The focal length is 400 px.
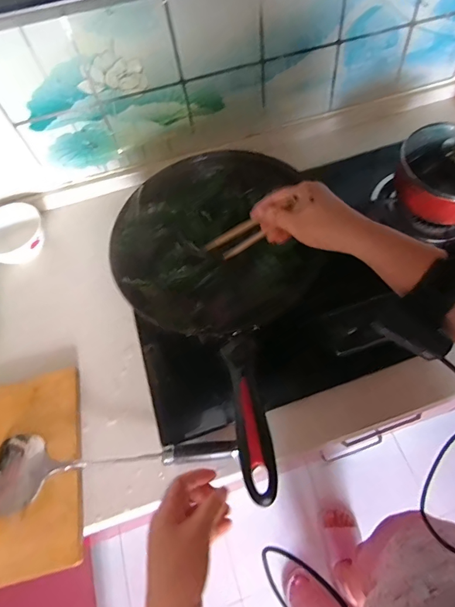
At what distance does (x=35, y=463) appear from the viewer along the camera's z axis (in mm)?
580

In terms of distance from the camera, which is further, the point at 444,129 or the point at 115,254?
the point at 444,129

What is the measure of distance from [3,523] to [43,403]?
6.10 inches

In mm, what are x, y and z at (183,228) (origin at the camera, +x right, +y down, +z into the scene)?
(-67, -116, 618)

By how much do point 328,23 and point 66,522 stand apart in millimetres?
871

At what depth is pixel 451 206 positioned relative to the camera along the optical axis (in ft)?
1.968

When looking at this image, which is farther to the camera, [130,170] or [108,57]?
[130,170]

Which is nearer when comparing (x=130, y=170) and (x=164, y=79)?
(x=164, y=79)

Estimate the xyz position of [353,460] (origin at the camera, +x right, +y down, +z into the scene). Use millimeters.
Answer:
(424, 522, 1394)

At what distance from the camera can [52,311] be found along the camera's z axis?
2.349 ft

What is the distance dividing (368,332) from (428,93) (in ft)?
1.959

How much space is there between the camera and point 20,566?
544 mm

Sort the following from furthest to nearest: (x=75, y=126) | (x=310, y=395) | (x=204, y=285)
(x=75, y=126), (x=310, y=395), (x=204, y=285)

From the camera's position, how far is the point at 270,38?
658 millimetres

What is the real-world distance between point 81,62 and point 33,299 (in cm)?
40.2

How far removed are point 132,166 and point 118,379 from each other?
433 mm

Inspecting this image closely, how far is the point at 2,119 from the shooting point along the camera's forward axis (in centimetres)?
66.1

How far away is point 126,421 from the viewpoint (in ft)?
2.040

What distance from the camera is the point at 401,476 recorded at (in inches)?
50.86

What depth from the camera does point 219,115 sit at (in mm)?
759

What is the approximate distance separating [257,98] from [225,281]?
409mm

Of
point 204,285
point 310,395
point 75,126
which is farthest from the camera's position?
point 75,126

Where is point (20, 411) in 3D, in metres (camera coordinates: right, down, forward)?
(-0.314, 0.162, 0.644)
